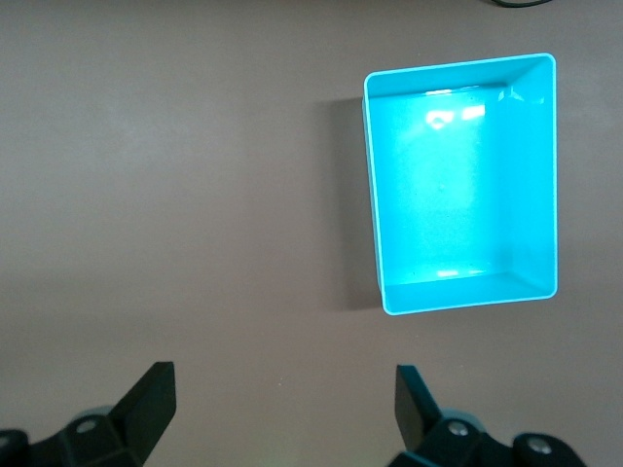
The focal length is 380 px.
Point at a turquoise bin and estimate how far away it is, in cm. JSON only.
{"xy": [461, 133], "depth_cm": 57.7}
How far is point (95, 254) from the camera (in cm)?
60.8
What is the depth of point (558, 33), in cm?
55.2
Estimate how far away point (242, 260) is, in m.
0.609
